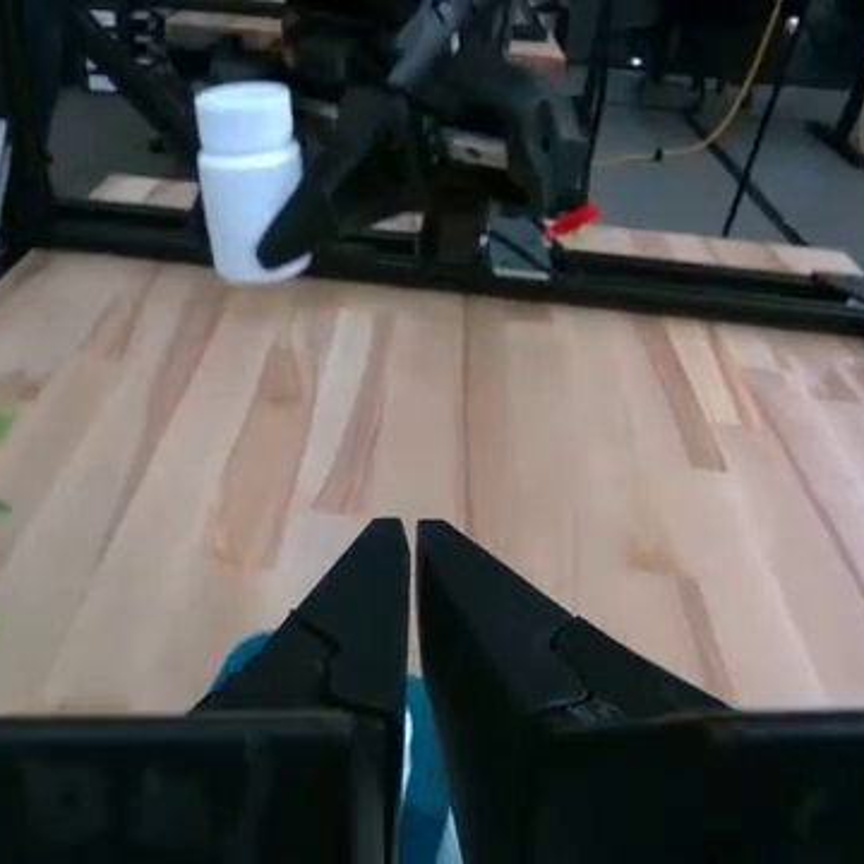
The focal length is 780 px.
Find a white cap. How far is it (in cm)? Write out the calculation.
Pixel: (248, 106)
Opposite edges: (196, 123), (292, 111)
Apparent size = √((292 - 196)² + (123 - 111)²) = 97 px
True size ≈ 3.6 cm
Depth = focal length · true size / apparent size = 780 · 3.6 / 97 = 28.9 cm
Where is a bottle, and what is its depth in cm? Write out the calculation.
Pixel: (248, 157)
Opposite edges: (244, 82), (258, 280)
Apparent size = √((258 - 244)² + (280 - 82)²) = 198 px
True size ≈ 7.5 cm
Depth = focal length · true size / apparent size = 780 · 7.5 / 198 = 29.5 cm
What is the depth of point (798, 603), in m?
0.40
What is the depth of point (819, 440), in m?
0.52
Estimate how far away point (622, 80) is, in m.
4.45
